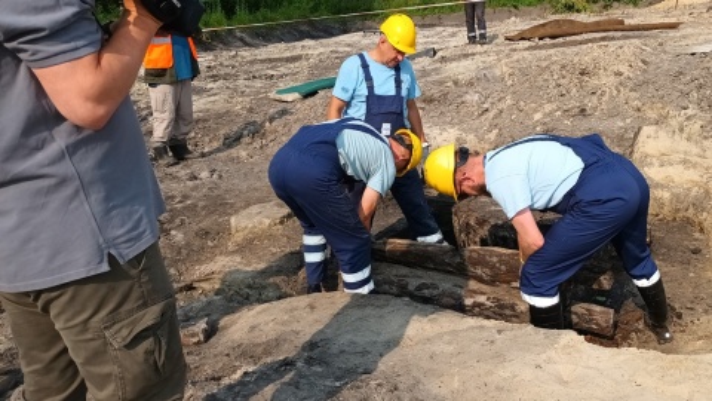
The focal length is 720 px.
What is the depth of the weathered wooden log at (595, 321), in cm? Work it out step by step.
Edges: (570, 313), (615, 324)
Real size ≈ 25.7 cm
Size in the image = √((615 − 570)² + (324 − 313)²) = 46 px
Distance from the camera = focal length × real size / size in the image = 720 × 25.7 / 46 = 402.3 cm
